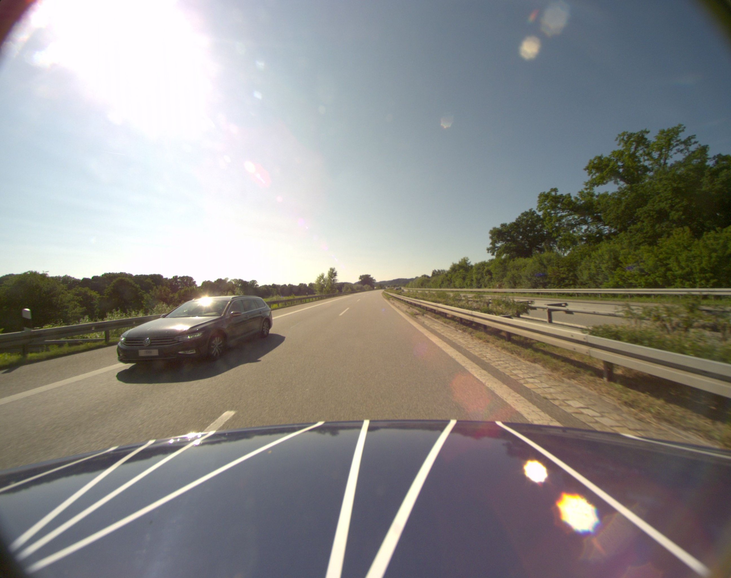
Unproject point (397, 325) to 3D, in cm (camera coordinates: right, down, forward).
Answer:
(137, 150, 1134)

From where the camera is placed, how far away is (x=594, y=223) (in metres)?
38.1

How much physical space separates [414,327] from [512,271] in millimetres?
32996

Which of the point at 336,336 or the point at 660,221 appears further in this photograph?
the point at 660,221

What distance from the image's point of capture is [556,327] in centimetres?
778

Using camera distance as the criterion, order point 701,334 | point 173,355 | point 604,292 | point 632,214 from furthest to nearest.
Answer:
1. point 632,214
2. point 604,292
3. point 173,355
4. point 701,334

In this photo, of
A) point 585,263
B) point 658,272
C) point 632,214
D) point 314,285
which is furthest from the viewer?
point 314,285

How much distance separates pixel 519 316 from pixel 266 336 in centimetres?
778

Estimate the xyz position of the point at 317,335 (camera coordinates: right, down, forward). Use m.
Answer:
(-1.78, 1.60, 9.34)

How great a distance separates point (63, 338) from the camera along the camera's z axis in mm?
7047

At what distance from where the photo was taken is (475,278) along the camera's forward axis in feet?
145

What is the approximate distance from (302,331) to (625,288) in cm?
2318

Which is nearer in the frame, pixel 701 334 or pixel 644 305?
pixel 701 334

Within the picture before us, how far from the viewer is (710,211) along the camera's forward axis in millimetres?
25805

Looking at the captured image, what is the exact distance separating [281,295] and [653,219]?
45.7 meters

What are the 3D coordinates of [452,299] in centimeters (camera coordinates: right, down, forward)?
(425, 40, 1280)

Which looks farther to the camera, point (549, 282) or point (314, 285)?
point (314, 285)

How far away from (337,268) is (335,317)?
199 ft

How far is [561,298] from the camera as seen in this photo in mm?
20972

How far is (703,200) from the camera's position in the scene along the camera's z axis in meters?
23.7

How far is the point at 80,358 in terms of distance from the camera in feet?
22.4

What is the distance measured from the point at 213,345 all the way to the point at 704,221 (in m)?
40.9

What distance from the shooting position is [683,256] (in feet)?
51.2
